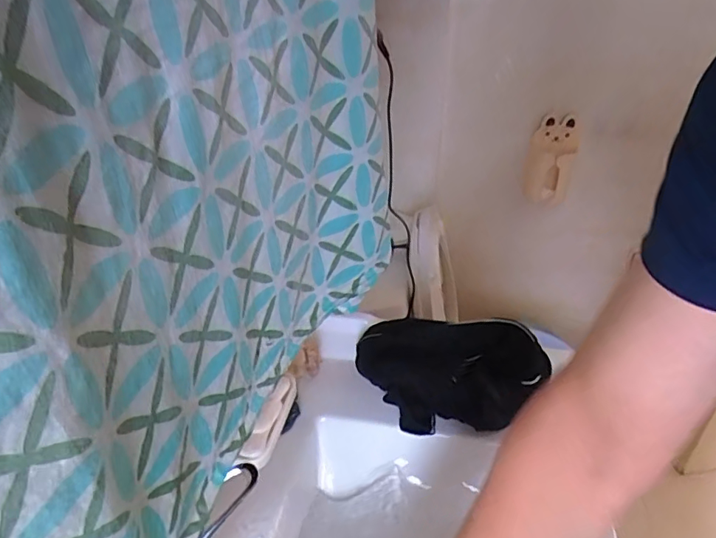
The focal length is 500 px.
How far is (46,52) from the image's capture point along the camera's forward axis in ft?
0.48

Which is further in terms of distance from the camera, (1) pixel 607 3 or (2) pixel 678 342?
(1) pixel 607 3

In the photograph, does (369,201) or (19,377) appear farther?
(369,201)

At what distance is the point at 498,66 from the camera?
149.7 centimetres

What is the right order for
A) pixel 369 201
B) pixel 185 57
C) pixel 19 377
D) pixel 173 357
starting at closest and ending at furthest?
pixel 19 377, pixel 185 57, pixel 173 357, pixel 369 201

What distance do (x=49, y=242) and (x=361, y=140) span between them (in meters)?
0.26

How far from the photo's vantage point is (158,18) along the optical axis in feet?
0.63

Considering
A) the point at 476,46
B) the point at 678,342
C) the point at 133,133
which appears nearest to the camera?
the point at 133,133

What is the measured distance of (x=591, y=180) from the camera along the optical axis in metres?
1.50

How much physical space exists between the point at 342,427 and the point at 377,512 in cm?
11.3

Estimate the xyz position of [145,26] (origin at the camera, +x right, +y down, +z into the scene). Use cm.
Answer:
(-7.9, -9.0, 18.7)

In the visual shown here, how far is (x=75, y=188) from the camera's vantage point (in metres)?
0.16

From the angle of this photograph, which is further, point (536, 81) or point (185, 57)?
point (536, 81)

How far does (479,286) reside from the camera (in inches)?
62.34

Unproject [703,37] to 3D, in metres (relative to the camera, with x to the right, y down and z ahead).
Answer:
(1.006, -0.675, 1.461)

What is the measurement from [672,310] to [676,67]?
1536 mm

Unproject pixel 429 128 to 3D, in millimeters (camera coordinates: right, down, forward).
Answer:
(191, -375, 1343)

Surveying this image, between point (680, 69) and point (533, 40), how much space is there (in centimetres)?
45.7

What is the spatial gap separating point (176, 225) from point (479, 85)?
1424 mm

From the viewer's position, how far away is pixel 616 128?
1.48 metres

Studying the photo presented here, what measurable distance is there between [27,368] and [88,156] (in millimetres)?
70

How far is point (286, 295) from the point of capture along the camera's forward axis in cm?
35.1

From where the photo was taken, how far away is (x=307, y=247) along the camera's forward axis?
36.9cm
